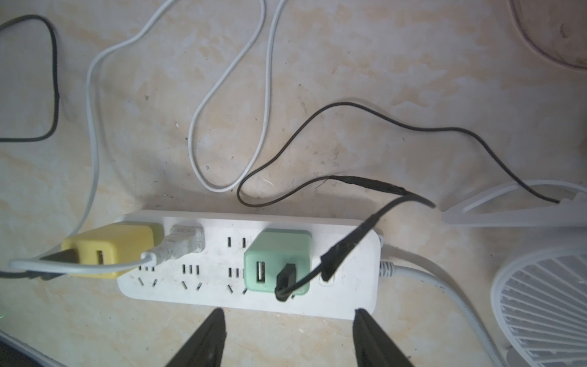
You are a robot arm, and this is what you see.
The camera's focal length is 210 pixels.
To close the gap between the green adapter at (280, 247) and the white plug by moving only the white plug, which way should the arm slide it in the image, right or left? Right
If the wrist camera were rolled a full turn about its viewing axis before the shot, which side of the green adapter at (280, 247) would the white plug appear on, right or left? Left
